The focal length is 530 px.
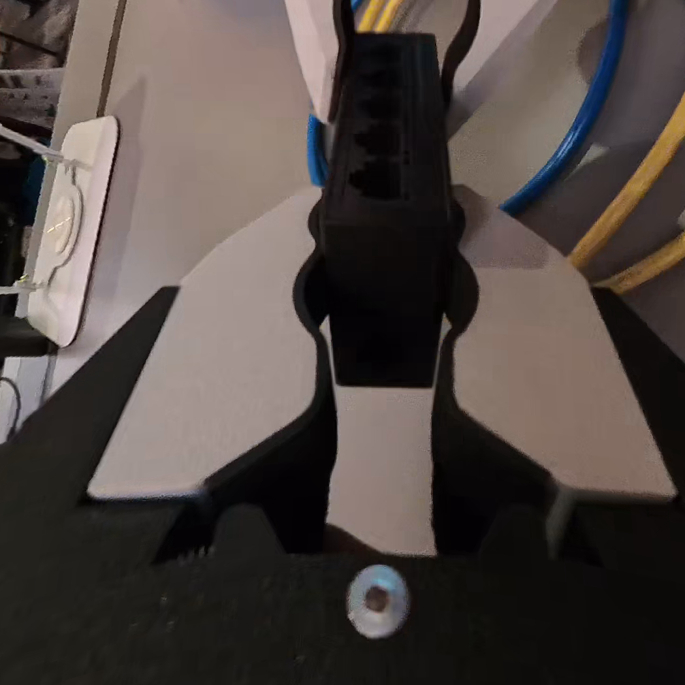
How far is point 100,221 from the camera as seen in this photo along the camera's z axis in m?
0.49

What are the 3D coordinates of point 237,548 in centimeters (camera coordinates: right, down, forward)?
(-1.1, 2.1, 6.3)

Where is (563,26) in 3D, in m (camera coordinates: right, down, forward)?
(0.084, -0.119, 0.173)

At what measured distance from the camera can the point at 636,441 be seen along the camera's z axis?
0.224 ft

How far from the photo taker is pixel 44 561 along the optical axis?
6.4cm

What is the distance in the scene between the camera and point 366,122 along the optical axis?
4.28 inches

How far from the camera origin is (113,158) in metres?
0.49

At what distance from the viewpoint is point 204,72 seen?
1.232 ft

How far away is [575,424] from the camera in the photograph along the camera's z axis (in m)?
0.07

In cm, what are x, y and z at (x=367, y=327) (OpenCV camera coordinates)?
(0.6, -0.4, 11.6)

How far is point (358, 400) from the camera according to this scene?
0.25 metres

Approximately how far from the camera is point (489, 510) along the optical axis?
0.257 feet
